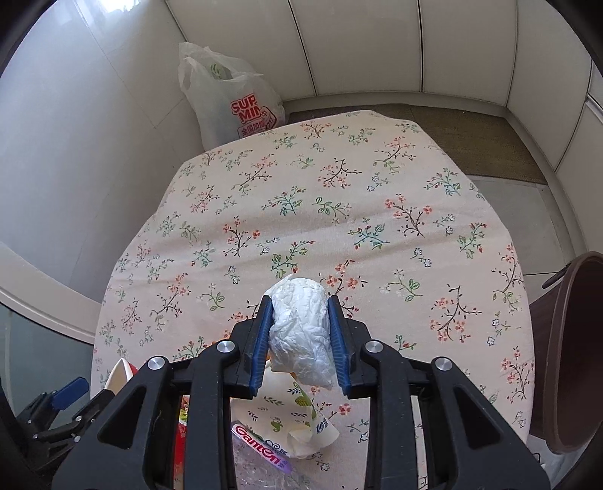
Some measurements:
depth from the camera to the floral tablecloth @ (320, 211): 0.264 metres
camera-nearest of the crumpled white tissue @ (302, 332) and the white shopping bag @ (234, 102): the crumpled white tissue
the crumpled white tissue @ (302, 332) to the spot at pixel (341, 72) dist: 0.854 metres
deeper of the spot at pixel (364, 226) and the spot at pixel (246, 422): the spot at pixel (364, 226)
